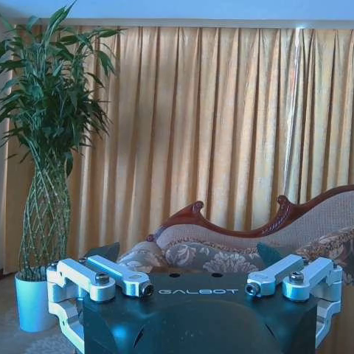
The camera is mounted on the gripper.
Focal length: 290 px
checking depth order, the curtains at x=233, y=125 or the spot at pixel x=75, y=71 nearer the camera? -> The spot at pixel x=75, y=71.
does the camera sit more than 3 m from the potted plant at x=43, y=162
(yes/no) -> No.
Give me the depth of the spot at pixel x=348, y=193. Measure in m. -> 1.89 m.
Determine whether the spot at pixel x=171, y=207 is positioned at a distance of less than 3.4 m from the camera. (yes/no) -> Yes.
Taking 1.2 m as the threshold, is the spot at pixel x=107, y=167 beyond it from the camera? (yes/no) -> Yes.
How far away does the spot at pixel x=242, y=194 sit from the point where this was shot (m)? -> 2.48 m.
